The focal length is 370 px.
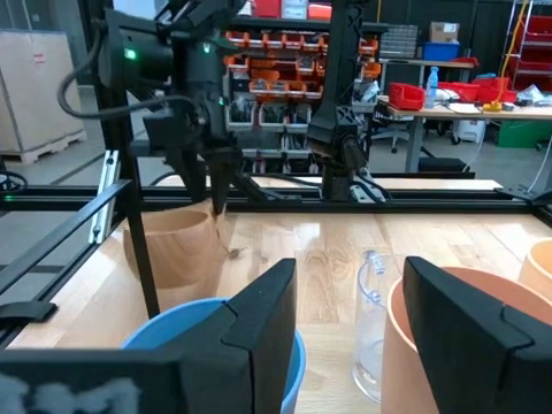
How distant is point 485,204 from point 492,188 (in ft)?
0.43

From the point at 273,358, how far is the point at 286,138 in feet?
7.15

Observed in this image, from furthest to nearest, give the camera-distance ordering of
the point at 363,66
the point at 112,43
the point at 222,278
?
the point at 363,66
the point at 222,278
the point at 112,43

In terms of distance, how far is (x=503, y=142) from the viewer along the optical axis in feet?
12.36

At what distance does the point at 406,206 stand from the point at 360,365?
409 mm

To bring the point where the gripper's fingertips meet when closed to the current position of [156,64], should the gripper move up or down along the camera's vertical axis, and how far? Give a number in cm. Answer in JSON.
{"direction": "up", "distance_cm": 17.2}

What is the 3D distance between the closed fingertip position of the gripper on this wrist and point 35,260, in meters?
0.15

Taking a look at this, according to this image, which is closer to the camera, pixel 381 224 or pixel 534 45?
pixel 381 224

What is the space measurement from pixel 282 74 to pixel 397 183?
1605mm

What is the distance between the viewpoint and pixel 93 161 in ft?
11.71

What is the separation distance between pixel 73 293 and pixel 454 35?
4124 mm

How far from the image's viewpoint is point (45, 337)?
1.262 feet

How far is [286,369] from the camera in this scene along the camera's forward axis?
89 millimetres

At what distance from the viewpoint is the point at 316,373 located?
27.8 centimetres

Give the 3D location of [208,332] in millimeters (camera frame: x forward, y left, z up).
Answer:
(64, 11, -21)

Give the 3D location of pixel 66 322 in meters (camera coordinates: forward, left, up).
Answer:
(0.405, 0.215, -0.120)

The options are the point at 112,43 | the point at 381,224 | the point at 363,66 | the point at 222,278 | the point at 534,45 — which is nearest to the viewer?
the point at 112,43

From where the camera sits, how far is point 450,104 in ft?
7.14

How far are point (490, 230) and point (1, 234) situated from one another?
269.8cm

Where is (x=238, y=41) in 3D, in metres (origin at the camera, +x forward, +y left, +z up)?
(2.069, 0.200, 0.904)

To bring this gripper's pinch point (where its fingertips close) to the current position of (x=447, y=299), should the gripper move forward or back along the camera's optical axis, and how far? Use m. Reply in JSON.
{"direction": "back", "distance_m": 0.034}

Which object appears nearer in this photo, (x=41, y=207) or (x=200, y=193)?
(x=200, y=193)

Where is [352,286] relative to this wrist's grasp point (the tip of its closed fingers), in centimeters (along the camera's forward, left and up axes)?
(34.3, -7.3, -7.9)

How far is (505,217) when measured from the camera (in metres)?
0.62

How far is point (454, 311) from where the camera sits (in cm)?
7.1

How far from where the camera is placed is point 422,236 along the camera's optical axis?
562 mm

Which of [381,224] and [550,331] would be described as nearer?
[550,331]
